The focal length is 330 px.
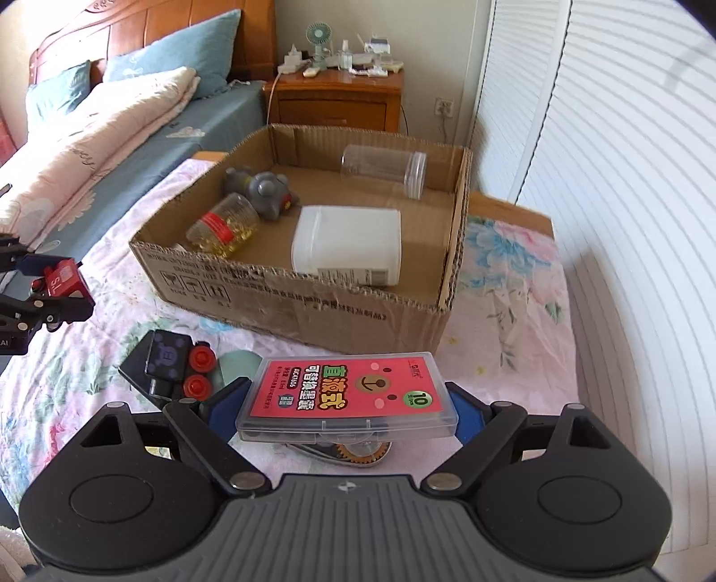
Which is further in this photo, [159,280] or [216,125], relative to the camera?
[216,125]

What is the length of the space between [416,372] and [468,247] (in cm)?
24.6

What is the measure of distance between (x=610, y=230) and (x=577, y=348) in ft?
0.60

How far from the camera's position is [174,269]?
0.23m

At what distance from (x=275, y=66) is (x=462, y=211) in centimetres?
122.6

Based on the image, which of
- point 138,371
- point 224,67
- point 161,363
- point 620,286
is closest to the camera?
point 161,363

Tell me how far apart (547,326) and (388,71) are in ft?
3.97

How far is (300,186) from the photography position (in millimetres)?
379

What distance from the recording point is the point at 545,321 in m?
0.27

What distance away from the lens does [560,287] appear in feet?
0.98

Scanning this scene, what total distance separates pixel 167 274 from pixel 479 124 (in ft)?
4.42

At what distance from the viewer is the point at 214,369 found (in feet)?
0.74

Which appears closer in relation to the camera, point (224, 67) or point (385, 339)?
point (385, 339)

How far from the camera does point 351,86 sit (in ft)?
3.01

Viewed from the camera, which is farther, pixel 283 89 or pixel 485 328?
pixel 283 89

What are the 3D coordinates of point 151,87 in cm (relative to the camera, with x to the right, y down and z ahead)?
(-65.5, -73.2, 79.2)

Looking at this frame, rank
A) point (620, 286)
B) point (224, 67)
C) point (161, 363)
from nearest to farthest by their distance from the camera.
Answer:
point (161, 363)
point (620, 286)
point (224, 67)

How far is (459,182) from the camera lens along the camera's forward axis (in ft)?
1.15

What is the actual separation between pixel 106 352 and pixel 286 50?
137.1 cm

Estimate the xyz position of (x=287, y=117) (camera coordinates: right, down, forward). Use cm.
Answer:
(-21.2, -67.4, 103.7)

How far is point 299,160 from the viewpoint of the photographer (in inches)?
15.78

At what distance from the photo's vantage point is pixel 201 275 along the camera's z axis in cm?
22.7

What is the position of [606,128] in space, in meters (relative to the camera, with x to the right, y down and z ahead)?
(0.379, -0.261, 0.322)
